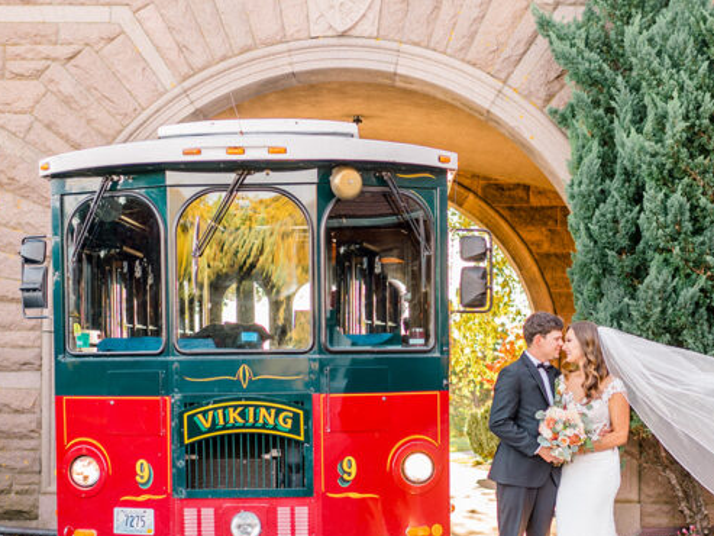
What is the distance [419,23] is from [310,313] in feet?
13.7

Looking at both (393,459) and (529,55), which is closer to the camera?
(393,459)

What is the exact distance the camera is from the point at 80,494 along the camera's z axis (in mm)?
7975

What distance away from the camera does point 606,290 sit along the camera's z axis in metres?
9.93

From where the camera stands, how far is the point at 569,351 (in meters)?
7.29

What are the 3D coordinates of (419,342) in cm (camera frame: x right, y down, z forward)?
(38, 45, 772)

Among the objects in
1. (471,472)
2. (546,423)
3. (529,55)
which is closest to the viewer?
(546,423)

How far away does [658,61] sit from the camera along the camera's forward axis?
9.67 metres

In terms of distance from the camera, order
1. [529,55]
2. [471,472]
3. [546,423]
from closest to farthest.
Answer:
1. [546,423]
2. [529,55]
3. [471,472]

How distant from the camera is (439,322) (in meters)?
7.73

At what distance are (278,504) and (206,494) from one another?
0.43 metres

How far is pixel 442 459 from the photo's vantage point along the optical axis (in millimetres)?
7762

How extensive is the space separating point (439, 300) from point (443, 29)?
3911mm

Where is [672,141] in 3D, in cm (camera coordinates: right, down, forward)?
(240, -96, 945)

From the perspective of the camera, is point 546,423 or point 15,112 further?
point 15,112

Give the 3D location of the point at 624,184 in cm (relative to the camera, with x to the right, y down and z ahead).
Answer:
(210, -65, 981)

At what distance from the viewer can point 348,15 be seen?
10937 mm

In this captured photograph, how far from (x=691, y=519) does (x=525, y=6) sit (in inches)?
178

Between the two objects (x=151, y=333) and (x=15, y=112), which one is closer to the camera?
(x=151, y=333)

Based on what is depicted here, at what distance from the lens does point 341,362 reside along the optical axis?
7.58 meters

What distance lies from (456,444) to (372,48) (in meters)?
14.4

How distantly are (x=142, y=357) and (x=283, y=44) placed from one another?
410cm

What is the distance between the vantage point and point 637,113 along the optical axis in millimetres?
9874
